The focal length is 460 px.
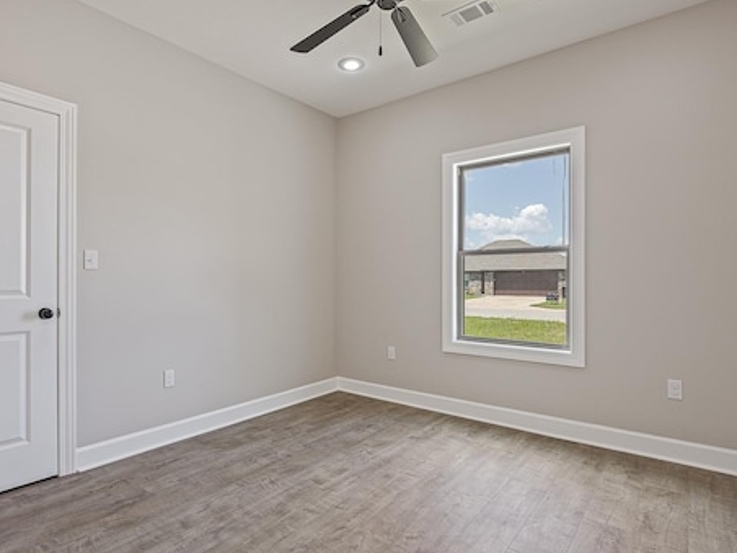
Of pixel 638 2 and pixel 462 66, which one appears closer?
pixel 638 2

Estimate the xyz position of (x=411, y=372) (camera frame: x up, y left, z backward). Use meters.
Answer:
(-0.89, -0.38, -4.23)

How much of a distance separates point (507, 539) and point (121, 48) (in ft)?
11.8

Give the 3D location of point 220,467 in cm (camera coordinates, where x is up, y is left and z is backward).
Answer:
(-120, 93, -276)

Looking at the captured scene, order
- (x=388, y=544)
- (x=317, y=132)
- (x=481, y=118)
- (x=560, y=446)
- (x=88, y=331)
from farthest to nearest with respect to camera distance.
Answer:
1. (x=317, y=132)
2. (x=481, y=118)
3. (x=560, y=446)
4. (x=88, y=331)
5. (x=388, y=544)

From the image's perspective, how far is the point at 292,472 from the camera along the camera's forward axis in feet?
8.96

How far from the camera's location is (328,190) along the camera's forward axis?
4.70 m

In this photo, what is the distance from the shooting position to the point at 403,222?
169 inches

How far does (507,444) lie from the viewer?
10.8ft

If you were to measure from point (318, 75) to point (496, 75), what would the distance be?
1.42 metres

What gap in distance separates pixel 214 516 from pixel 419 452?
56.1 inches

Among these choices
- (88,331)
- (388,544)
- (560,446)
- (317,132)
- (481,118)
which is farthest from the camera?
(317,132)

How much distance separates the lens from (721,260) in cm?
294

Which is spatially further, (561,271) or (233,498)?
(561,271)

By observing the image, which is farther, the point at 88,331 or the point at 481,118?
the point at 481,118

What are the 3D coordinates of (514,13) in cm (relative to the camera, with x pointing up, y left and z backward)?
(165, -90, -302)

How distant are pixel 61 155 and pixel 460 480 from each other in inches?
120

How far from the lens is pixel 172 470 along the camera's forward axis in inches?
106

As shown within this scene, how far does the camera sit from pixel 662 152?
313cm

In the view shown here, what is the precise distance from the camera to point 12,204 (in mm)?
2403

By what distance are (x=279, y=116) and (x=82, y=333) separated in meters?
2.48

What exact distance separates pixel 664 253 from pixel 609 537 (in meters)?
1.83

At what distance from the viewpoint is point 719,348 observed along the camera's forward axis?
9.67 ft
